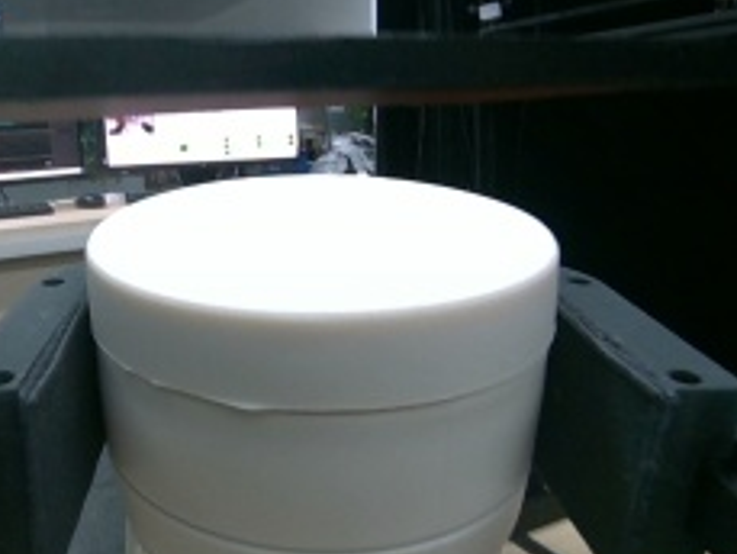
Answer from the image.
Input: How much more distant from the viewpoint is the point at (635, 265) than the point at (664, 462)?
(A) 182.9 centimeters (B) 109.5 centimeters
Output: B
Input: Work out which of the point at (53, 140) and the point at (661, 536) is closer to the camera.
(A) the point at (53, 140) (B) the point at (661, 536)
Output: B
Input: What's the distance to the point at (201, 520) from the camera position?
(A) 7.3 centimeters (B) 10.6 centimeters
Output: A
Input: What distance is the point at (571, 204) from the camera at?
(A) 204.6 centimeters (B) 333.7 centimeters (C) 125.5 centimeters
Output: C
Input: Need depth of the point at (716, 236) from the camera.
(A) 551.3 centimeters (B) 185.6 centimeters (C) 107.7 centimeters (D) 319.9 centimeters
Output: C
